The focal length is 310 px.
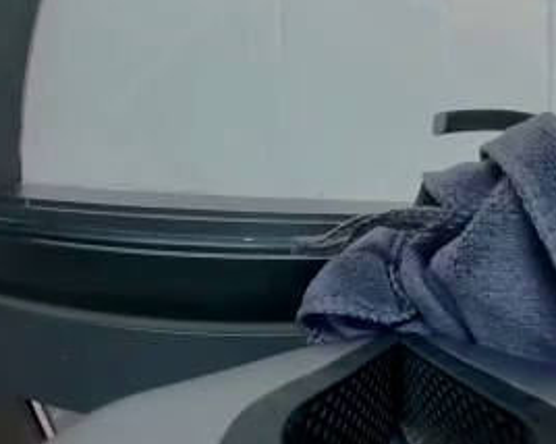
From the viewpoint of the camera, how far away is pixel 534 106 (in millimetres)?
180

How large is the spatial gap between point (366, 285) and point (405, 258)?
16 mm

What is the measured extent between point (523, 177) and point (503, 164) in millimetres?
16

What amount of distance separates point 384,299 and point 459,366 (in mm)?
32

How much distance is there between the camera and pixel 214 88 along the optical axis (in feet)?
0.658

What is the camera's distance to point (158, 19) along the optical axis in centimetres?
19.4

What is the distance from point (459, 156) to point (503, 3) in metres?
0.136

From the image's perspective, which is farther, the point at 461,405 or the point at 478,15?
the point at 478,15

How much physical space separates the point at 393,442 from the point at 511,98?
0.239 m

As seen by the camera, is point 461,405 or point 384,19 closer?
point 461,405

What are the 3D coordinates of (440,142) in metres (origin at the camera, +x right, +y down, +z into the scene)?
(0.112, -0.057, 0.194)

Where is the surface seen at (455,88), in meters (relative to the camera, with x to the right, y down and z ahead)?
(0.121, -0.097, 0.185)

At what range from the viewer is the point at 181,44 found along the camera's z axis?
196 millimetres

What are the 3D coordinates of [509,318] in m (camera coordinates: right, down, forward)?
(0.054, 0.026, 0.061)

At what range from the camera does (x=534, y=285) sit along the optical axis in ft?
0.189

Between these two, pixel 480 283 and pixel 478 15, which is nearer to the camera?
pixel 480 283

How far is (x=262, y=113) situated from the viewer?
0.662ft

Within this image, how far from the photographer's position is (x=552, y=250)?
5.5cm

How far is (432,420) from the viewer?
80 millimetres

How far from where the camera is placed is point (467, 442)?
0.065m

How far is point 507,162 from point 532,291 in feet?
0.117
